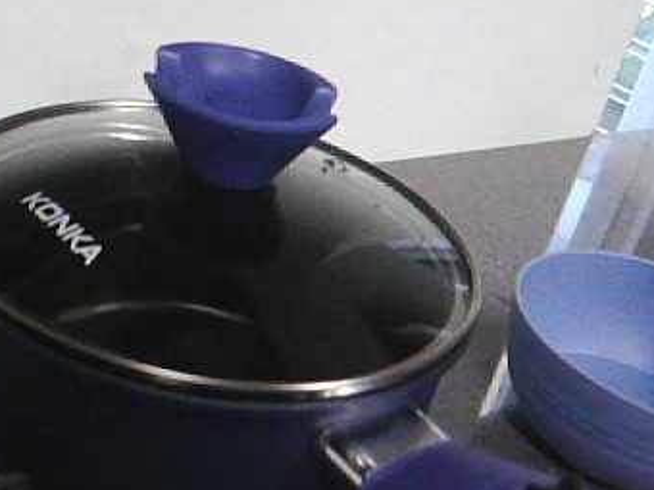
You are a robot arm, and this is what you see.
Input: From the camera's point of view, which is nearer: the spot at (633, 377) or the spot at (460, 100)? Format: JSON
Output: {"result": "spot at (633, 377)"}
Input: Distance of the spot at (351, 421) relative to the spot at (27, 356)? I need it in cm. Format: JSON
Output: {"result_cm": 8.2}
Input: the camera and the spot at (43, 102) less than 20 cm apart? Format: JSON
Output: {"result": false}
Input: The spot at (351, 421) or the spot at (574, 70), farther from camera? Format: JSON
Output: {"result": "spot at (574, 70)"}
